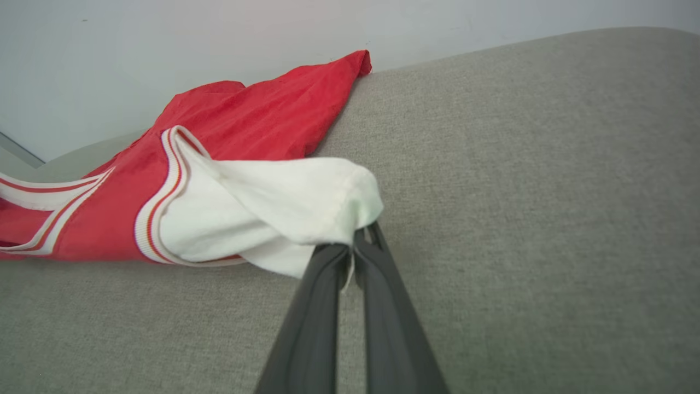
Q: Answer this for the image: the surface at (214,174) closer to the camera than the surface at (503,231)? (Y/N)
A: Y
Q: Pick the farther one: the surface at (272,131) or the surface at (200,83).
A: Depth comparison of the surface at (272,131) and the surface at (200,83): the farther is the surface at (200,83).
Q: Tell me the distance from the camera to the surface at (92,38).
A: Looking through the camera, the surface at (92,38) is about 46.9 centimeters away.
